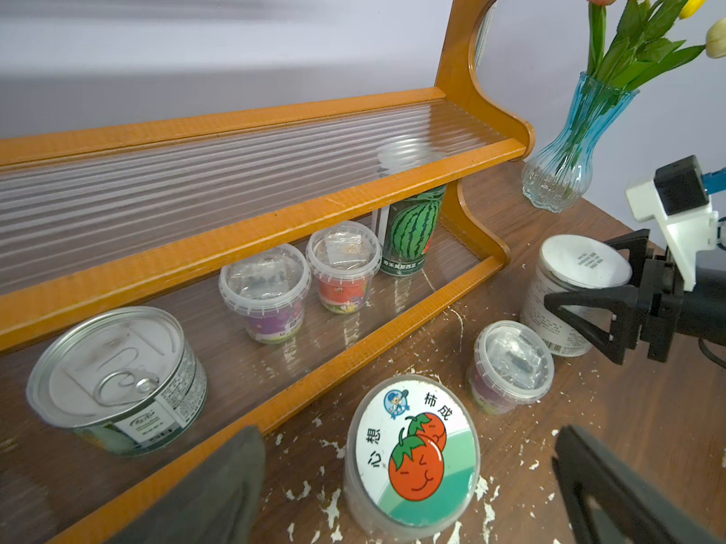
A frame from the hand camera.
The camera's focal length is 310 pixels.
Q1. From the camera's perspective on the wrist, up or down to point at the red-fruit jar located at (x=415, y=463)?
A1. Down.

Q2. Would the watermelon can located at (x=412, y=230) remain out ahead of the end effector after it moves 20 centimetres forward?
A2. Yep.

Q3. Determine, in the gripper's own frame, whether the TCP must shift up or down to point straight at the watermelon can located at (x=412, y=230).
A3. Down.

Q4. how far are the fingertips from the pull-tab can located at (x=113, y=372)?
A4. ~20.3 centimetres.

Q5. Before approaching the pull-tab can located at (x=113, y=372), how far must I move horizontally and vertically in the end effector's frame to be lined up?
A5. Left by 18.0 centimetres, then down by 5.0 centimetres.

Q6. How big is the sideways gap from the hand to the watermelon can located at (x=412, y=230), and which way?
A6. Right by 0.6 centimetres.

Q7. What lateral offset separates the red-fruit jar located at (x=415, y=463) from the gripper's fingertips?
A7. Right by 0.5 centimetres.

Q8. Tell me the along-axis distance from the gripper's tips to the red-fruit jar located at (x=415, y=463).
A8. ~5.0 centimetres.

